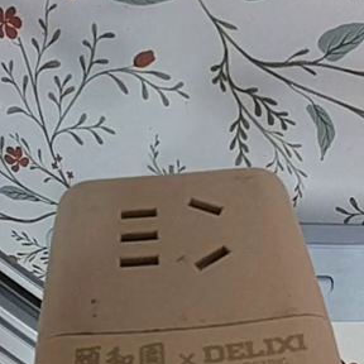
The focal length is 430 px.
does the camera sit more than 100 millimeters from the spot at pixel [166, 124]
Answer yes or no. yes
For this image, determine the depth of the beige cube seen at [189, 320]. Answer in a sentence. In camera coordinates, the beige cube seen at [189, 320] has a depth of 73 millimeters.
Which is the closer of the two, the spot at pixel [195, 17] or the spot at pixel [66, 316]? Answer in a sentence. In the comparison between the spot at pixel [195, 17] and the spot at pixel [66, 316], the closer to the camera is the spot at pixel [66, 316].
How far from the camera would you say the spot at pixel [25, 44] is? Answer in a sentence. The estimated depth of the spot at pixel [25, 44] from the camera is 214 millimeters.
Determine whether the spot at pixel [142, 109] or the spot at pixel [19, 201] is closer to the camera. Answer in a sentence. Out of the spot at pixel [142, 109] and the spot at pixel [19, 201], closest to the camera is the spot at pixel [142, 109].
Checking: how far is the spot at pixel [195, 17] from the beige cube seen at [189, 320]? Answer in a sentence. The straight-line distance between the spot at pixel [195, 17] and the beige cube seen at [189, 320] is 157 millimeters.
What depth would a depth sensor at the camera report for the spot at pixel [222, 289]? Answer in a sentence. Relative to the camera, the spot at pixel [222, 289] sits at a depth of 77 millimeters.
Kindly provide the distance between the spot at pixel [222, 289] and the spot at pixel [142, 109]. Answer in a sentence. From the spot at pixel [222, 289] to the spot at pixel [142, 109] it is 149 millimeters.
